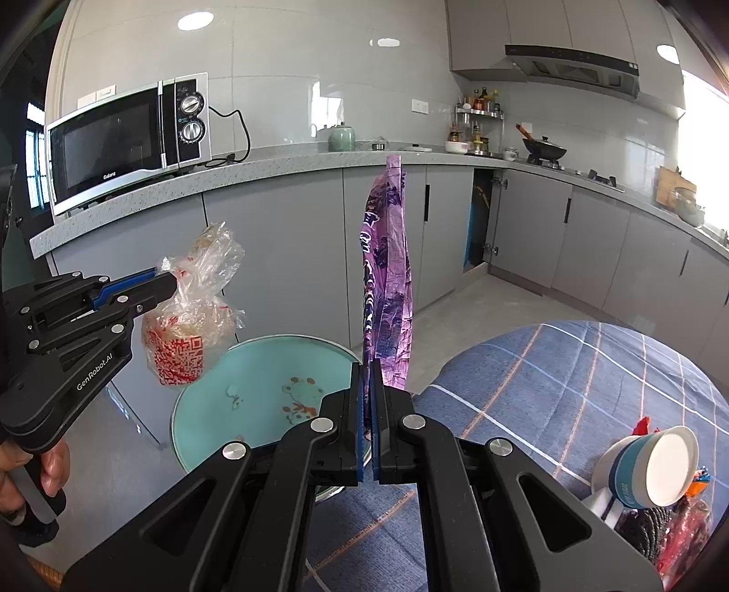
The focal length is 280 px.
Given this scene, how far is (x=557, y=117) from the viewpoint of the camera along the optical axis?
1.35 meters

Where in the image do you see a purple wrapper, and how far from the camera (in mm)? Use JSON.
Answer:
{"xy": [387, 283], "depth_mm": 159}

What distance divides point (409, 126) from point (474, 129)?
70.1 centimetres

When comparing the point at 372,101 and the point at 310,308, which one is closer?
the point at 310,308

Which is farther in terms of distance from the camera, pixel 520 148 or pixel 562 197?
pixel 520 148

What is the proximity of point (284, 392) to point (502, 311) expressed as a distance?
1.38 m

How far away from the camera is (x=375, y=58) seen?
1.17 m

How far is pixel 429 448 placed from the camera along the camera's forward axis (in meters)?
0.07

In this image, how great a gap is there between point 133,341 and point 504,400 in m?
0.74

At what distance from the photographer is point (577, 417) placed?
0.19 m

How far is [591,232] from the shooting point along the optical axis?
3.760 feet

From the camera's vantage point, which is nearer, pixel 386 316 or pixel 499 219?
pixel 386 316

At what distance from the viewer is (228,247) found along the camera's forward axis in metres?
0.20

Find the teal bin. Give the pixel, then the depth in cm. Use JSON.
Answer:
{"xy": [254, 392], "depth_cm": 35.4}

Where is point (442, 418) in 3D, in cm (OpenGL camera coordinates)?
(6.8, -9.9, -21.2)

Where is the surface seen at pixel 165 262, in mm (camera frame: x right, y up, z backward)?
(-136, 25, -161)

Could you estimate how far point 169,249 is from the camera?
514 mm

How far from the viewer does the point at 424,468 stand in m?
0.06

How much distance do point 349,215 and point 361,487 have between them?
2.503 ft
